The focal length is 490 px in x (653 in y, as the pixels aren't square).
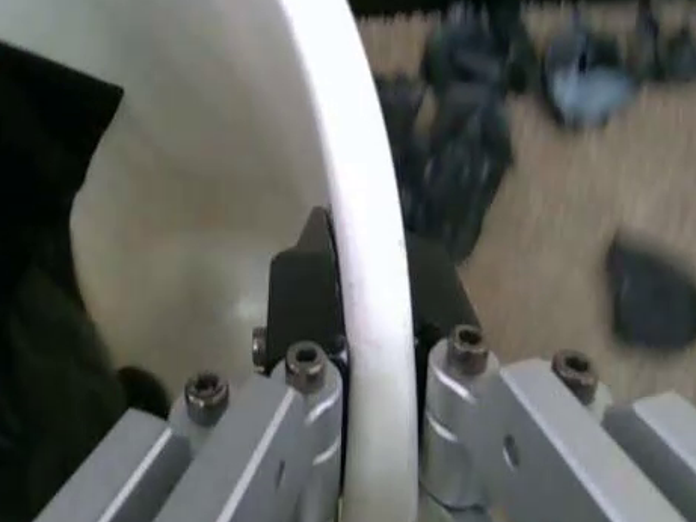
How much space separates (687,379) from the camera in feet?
1.099

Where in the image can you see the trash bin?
(335, 153)

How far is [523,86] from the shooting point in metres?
0.390

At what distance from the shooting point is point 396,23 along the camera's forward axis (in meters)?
0.407

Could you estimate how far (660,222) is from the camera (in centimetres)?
36.2

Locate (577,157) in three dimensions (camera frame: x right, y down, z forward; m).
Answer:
(0.166, -0.057, 0.377)

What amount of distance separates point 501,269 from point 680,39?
0.635 ft

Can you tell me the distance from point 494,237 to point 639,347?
0.337ft

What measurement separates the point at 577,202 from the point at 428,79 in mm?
128

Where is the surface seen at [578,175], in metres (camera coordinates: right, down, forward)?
(0.165, -0.047, 0.373)

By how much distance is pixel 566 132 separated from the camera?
0.382m

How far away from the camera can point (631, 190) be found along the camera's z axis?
0.368 m

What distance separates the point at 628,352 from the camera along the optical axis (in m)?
0.340

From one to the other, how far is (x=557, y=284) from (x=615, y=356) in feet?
0.156

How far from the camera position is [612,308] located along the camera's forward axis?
34.8 cm
